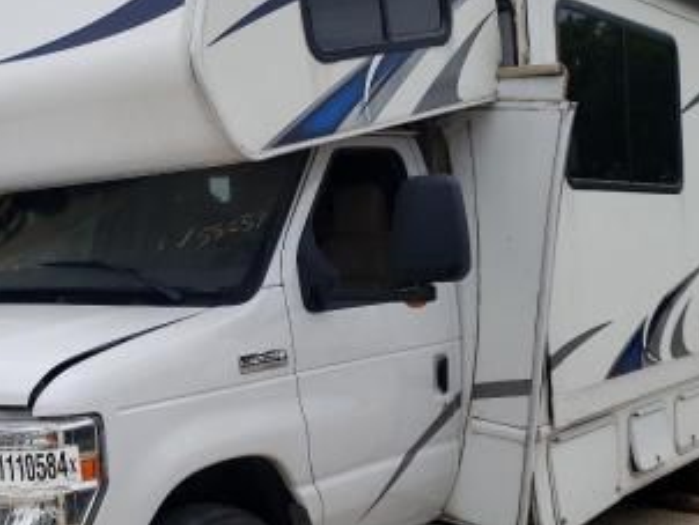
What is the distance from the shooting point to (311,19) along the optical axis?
4234 mm

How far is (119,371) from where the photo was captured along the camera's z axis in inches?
142

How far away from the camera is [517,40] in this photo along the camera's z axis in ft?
17.1

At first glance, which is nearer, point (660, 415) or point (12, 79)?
point (12, 79)

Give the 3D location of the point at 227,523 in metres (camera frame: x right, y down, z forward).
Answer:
(-0.41, 0.88, 3.95)

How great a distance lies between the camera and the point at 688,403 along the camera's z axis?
688cm

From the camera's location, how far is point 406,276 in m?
4.43

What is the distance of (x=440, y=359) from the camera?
16.6 feet

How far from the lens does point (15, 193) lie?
4872 millimetres

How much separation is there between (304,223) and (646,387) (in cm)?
266

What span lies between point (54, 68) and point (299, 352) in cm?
133

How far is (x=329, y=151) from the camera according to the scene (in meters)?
4.59

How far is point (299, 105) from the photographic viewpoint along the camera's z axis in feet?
13.6

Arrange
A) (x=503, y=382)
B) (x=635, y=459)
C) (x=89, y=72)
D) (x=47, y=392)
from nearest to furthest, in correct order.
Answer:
(x=47, y=392)
(x=89, y=72)
(x=503, y=382)
(x=635, y=459)

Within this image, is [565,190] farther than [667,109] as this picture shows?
No

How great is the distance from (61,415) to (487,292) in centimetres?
230

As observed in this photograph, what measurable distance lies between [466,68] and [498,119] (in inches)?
12.3

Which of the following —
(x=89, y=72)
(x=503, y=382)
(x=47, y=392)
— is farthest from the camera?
(x=503, y=382)

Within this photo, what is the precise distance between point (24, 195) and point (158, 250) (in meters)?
0.92

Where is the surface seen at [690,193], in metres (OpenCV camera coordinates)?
(1.89, -0.38, 6.88)

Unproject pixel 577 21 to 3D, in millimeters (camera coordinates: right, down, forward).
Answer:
(1055, -1119, 5767)

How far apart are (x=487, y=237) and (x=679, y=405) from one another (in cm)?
218

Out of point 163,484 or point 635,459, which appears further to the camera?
point 635,459
